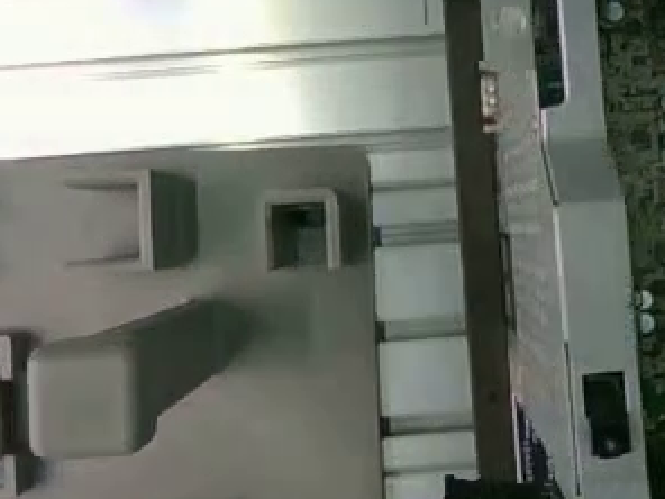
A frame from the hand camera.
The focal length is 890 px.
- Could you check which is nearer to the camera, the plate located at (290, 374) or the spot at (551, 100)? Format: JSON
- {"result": "spot at (551, 100)"}
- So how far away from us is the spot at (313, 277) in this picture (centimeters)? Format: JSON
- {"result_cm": 37.5}
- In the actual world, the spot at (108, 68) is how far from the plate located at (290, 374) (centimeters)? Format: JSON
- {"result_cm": 15.0}
